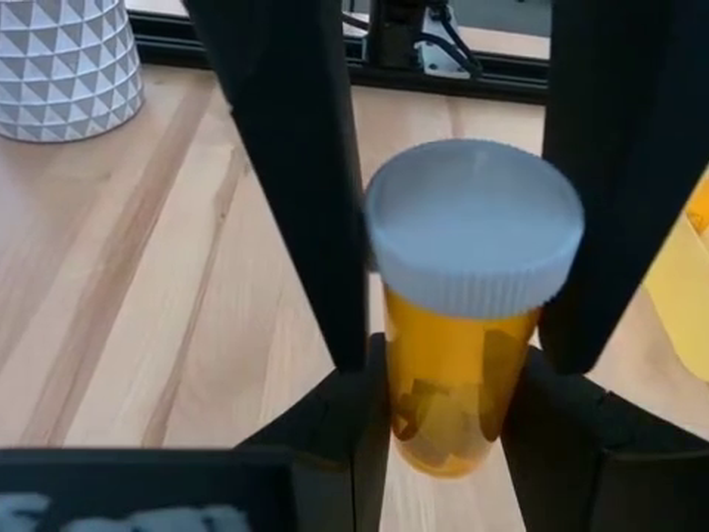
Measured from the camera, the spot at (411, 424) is 82 millimetres away.
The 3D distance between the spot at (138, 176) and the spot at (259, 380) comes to 205 millimetres.
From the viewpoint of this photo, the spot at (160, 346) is 288 millimetres away.
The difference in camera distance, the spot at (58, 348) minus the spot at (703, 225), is -100 millimetres.
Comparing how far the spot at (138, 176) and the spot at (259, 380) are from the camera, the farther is the spot at (138, 176).
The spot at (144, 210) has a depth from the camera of 360 millimetres.
